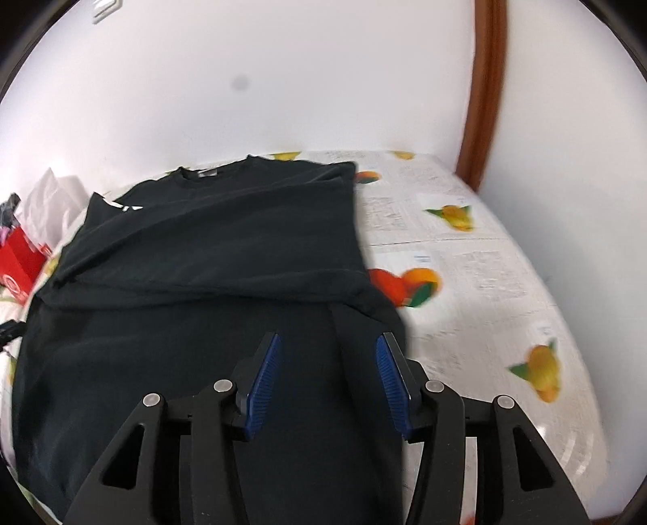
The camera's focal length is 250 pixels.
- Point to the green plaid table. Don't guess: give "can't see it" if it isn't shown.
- can't see it
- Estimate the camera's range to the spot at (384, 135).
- 46.1 centimeters.
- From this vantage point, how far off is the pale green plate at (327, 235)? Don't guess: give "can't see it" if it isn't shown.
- can't see it
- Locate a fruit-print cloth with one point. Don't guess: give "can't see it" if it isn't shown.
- (485, 291)
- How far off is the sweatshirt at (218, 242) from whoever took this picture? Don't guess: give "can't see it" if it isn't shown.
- 26.6 centimeters.
